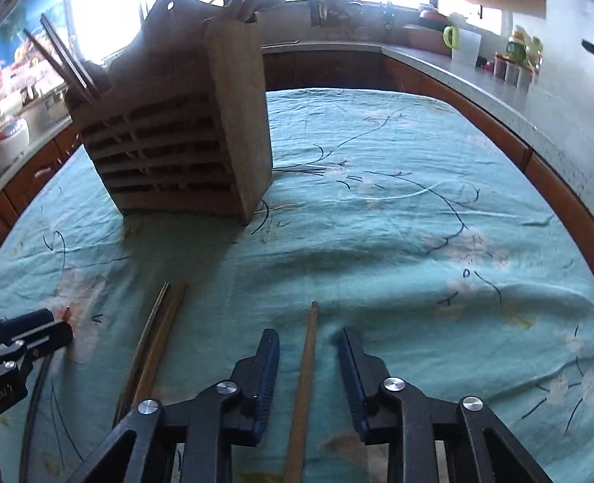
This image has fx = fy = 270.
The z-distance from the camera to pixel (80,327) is 134 millimetres.
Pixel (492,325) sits 113 millimetres from the camera.
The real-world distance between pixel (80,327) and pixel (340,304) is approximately 178 millimetres.
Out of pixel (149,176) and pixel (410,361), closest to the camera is pixel (410,361).
